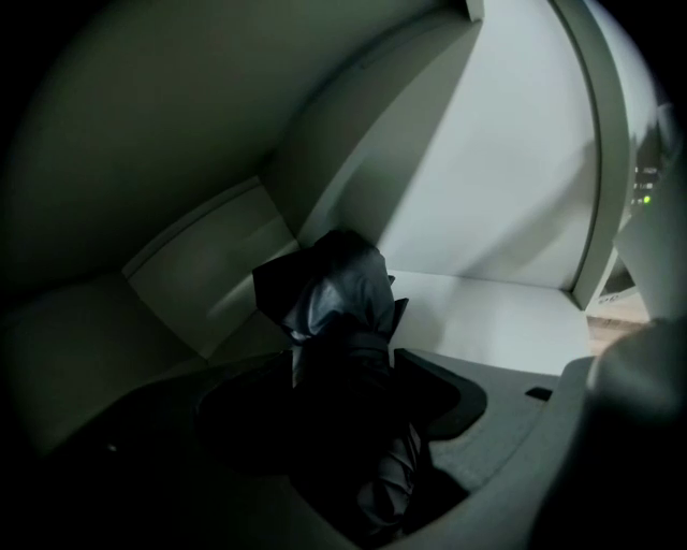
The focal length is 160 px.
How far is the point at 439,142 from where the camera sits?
0.276ft

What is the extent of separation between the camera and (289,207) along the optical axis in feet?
0.865

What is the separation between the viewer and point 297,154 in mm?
169

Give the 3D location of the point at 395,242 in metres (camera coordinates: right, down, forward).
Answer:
(0.057, -0.035, 0.176)

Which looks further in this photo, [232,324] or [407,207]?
[232,324]

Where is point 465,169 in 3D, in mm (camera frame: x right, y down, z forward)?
(85, -74, 87)

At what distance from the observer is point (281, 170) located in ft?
0.681

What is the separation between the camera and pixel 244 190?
247mm

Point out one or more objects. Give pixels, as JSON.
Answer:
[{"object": "dark folded umbrella", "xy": [341, 313]}]

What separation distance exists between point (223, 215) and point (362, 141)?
25.0 cm

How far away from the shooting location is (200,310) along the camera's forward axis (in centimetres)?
22.0

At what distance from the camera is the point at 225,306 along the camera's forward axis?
0.252m

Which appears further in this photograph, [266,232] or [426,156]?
[266,232]

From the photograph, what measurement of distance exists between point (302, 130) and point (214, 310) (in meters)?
0.305

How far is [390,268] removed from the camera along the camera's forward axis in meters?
0.213

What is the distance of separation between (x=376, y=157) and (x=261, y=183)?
242 millimetres

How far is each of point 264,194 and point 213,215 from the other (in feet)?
0.331

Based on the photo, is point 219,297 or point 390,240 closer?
point 390,240
